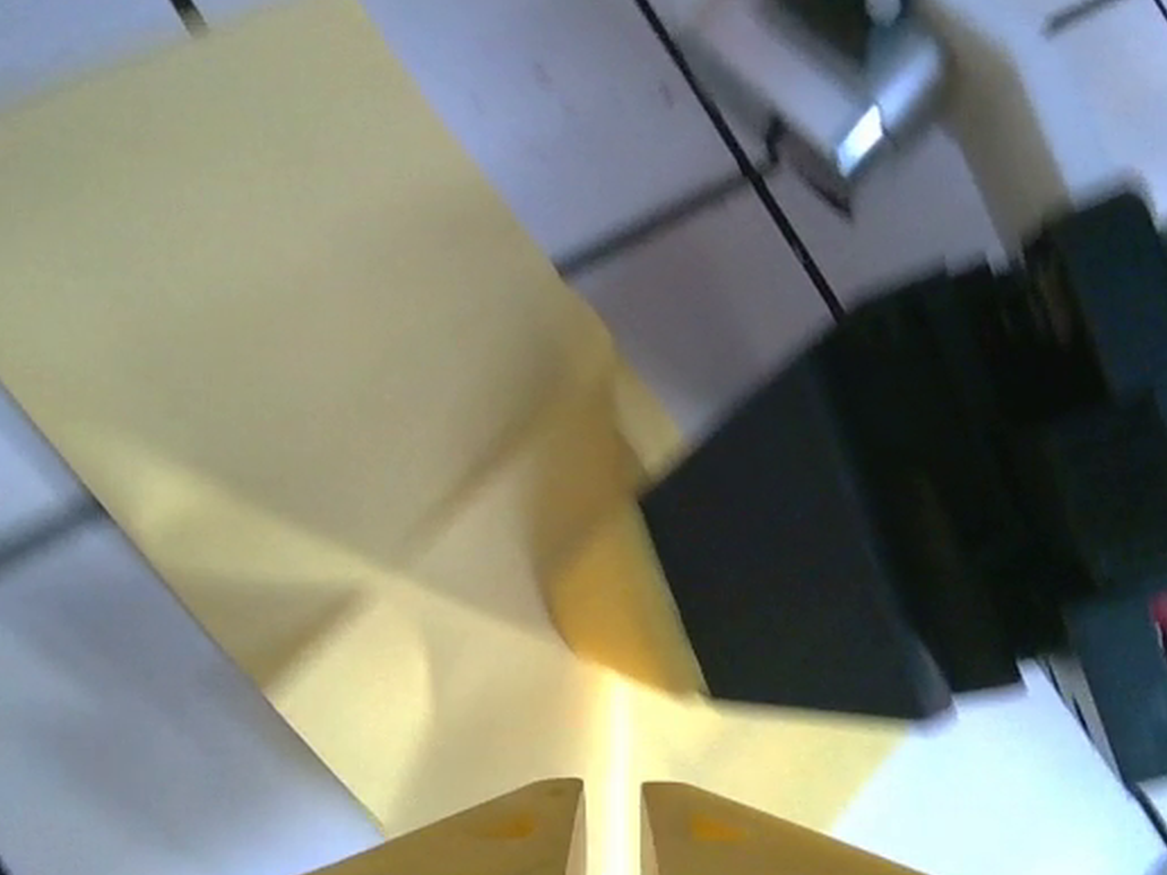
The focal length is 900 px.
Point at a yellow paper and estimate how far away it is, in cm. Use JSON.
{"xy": [231, 265], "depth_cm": 16.4}
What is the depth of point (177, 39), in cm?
16.9
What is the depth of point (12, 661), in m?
0.138
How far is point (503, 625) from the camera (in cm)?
16.9
